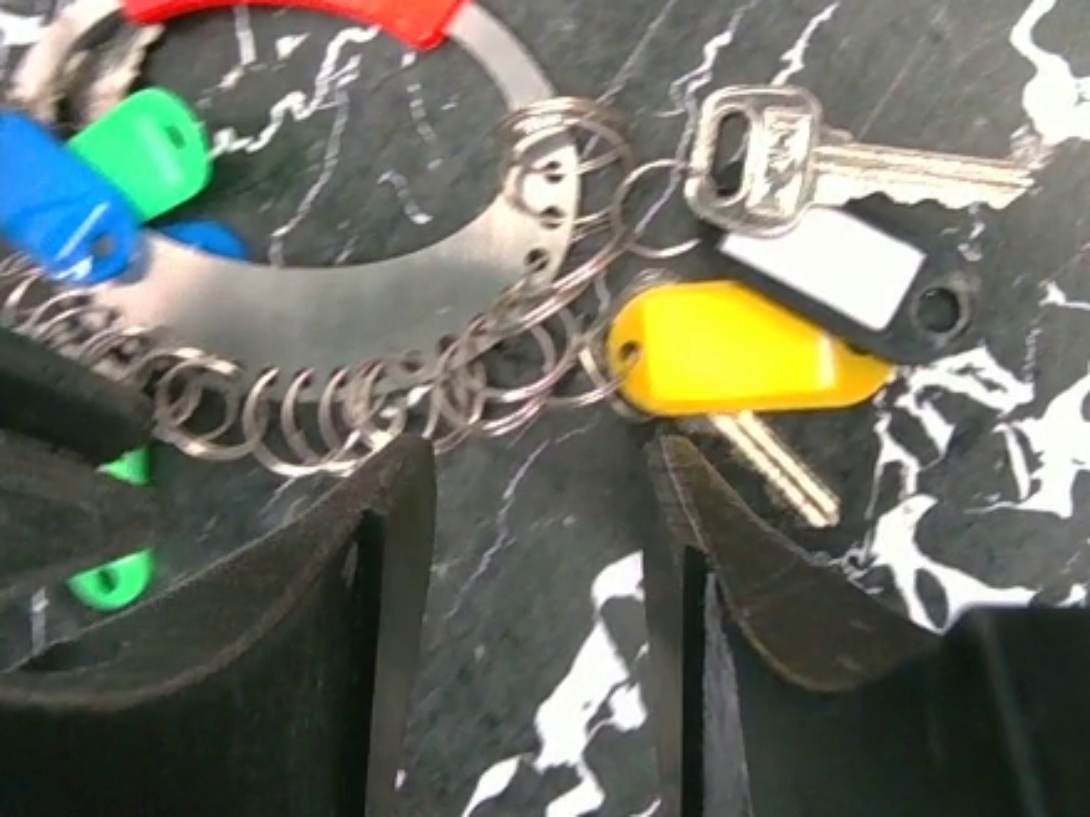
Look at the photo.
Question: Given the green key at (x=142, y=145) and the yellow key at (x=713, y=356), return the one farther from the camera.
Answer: green key

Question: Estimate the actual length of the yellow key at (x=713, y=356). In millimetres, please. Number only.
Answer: 40

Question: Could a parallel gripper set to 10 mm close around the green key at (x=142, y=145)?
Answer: No.

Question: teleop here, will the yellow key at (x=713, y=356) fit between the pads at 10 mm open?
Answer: No.

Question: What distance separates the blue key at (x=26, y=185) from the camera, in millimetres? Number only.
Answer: 218

